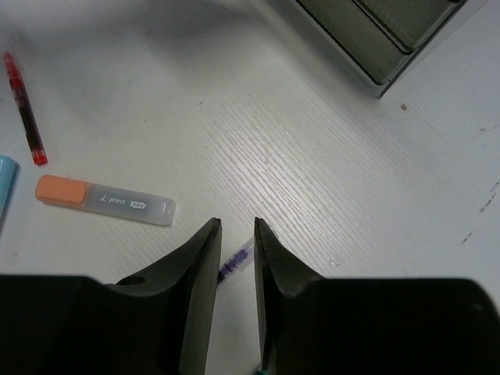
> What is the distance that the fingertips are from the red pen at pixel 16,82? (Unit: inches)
10.8 in
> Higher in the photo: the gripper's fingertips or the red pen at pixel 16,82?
the red pen at pixel 16,82
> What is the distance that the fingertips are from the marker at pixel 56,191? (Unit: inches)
7.4 in
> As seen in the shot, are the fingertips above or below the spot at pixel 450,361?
above
